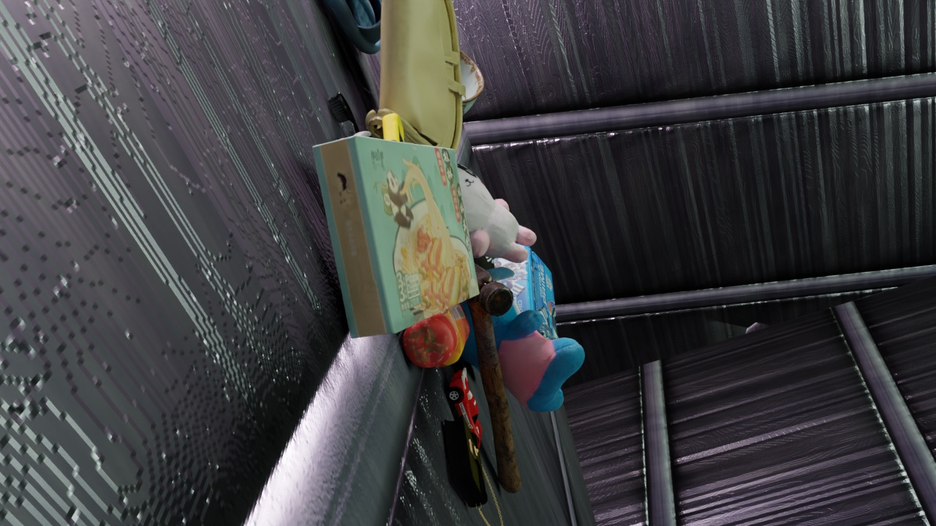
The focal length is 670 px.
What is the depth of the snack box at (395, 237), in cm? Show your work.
Edge pixels: (362, 136), (401, 331)
Actual span across the view: about 16.6 cm
Apparent span = sqrt((401 - 362)^2 + (331 - 136)^2) = 199 px
Depth = focal length * actual span / apparent span = 670 * 16.6 / 199 = 55.9 cm
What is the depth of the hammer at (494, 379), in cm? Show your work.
Edge pixels: (488, 272), (500, 484)
Actual span across the view: about 25.3 cm
Apparent span = sqrt((500 - 488)^2 + (484 - 272)^2) = 212 px
Depth = focal length * actual span / apparent span = 670 * 25.3 / 212 = 80.0 cm
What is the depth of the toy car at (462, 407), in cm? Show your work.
Edge pixels: (455, 372), (477, 446)
Actual span across the view: about 8.8 cm
Apparent span = sqrt((477 - 455)^2 + (446 - 372)^2) = 77 px
Depth = focal length * actual span / apparent span = 670 * 8.8 / 77 = 76.6 cm
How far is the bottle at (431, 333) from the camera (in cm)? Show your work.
Edge pixels: (406, 355), (469, 328)
Actual span across the view: about 7.0 cm
Apparent span = sqrt((469 - 406)^2 + (355 - 328)^2) = 69 px
Depth = focal length * actual span / apparent span = 670 * 7.0 / 69 = 68.0 cm
